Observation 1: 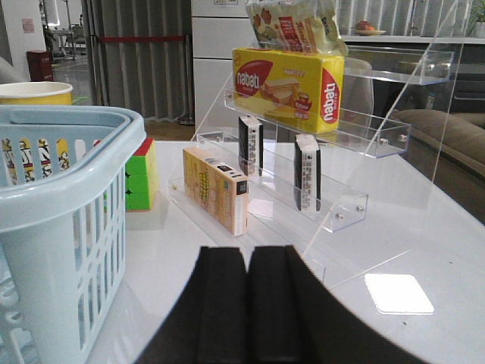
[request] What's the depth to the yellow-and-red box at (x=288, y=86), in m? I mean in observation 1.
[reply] Around 0.483 m
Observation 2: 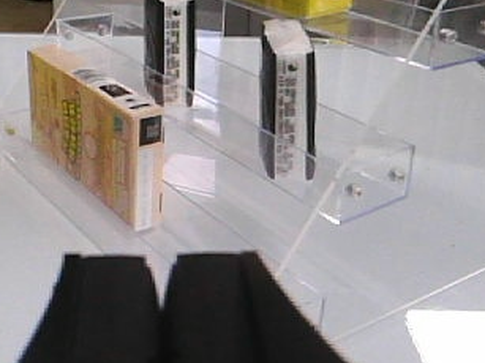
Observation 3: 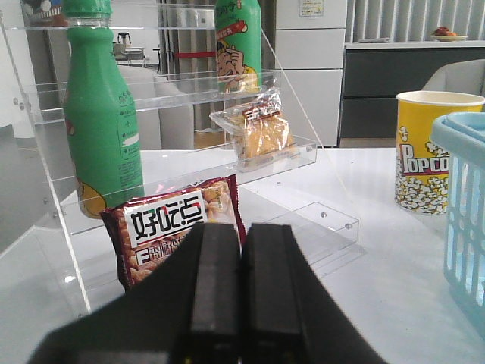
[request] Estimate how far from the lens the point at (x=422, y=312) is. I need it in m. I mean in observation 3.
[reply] Around 0.379 m
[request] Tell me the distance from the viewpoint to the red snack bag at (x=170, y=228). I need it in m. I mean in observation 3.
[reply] Around 0.353 m
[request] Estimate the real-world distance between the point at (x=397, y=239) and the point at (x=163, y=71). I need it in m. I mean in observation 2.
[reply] Around 0.188 m
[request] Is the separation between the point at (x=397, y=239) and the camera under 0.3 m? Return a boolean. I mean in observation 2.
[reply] False
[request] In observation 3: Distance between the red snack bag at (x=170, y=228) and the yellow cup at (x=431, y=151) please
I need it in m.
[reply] Around 0.396 m
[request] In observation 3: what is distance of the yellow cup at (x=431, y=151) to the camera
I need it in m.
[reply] Around 0.540 m
